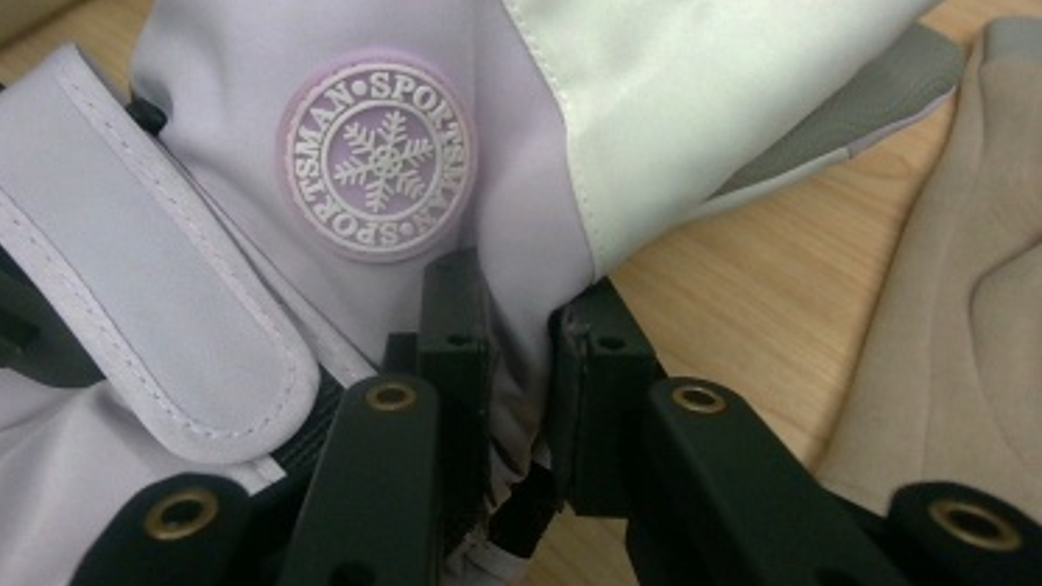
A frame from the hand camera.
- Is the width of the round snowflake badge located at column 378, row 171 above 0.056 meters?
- no
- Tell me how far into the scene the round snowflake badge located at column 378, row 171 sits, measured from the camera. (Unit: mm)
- Close to 79 millimeters.
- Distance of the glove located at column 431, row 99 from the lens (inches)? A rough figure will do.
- It's roughly 3 inches from the lens.
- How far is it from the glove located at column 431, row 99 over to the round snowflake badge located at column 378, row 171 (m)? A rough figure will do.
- It's about 0.01 meters.
